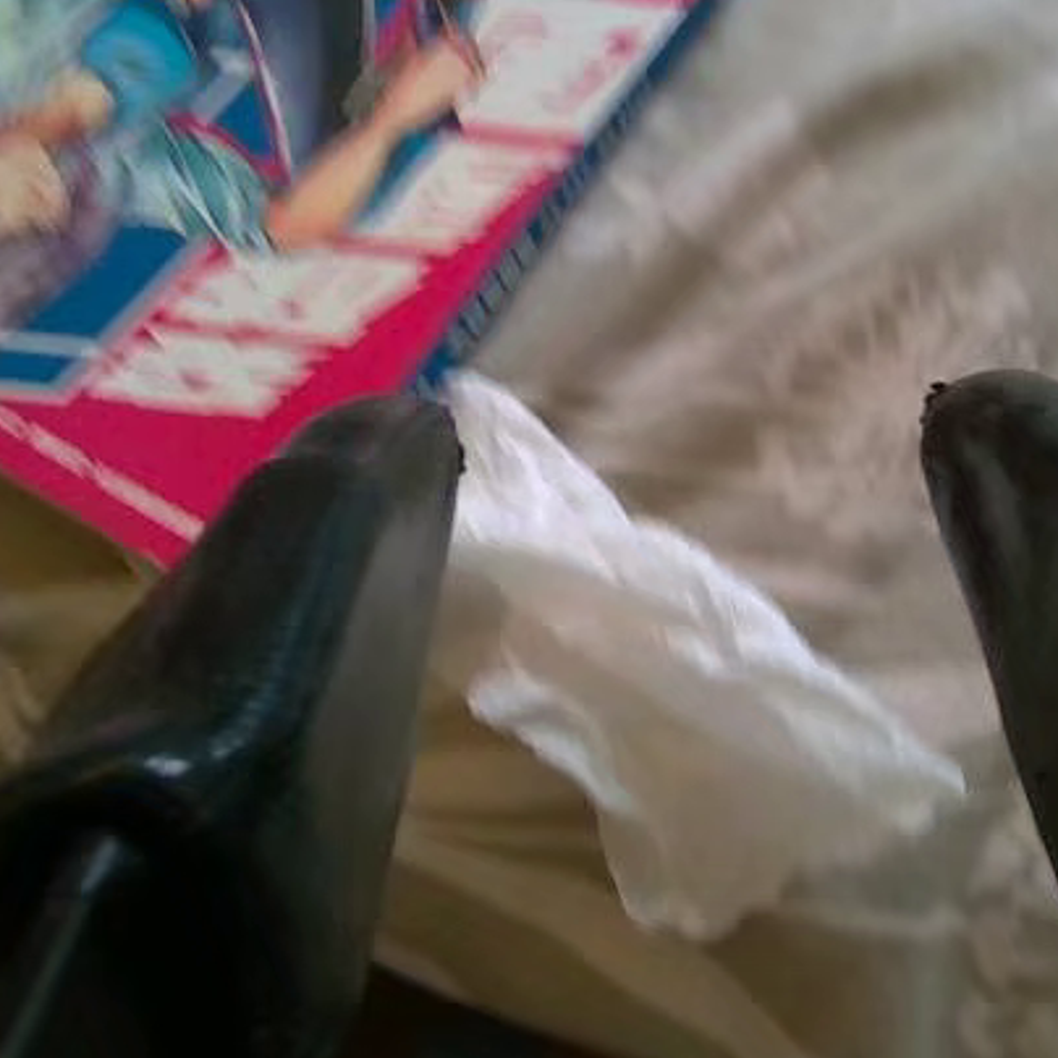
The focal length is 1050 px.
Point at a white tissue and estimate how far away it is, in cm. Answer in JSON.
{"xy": [739, 771], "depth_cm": 17.4}
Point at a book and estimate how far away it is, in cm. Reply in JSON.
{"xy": [216, 119], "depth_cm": 20.5}
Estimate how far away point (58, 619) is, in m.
0.18
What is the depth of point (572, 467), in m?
0.19
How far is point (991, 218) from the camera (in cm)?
21.8
